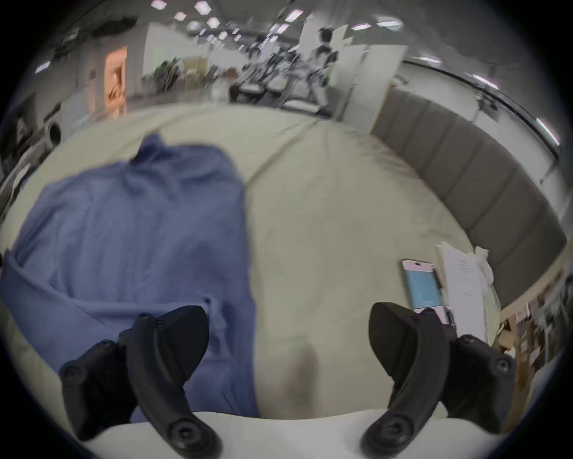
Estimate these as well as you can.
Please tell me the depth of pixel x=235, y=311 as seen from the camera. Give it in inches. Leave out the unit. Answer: 5.0
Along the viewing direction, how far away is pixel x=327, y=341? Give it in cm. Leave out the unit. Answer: 13.6
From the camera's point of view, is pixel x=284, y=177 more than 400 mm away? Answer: No
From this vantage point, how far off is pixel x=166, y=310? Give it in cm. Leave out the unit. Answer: 10.8
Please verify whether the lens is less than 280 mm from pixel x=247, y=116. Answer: No
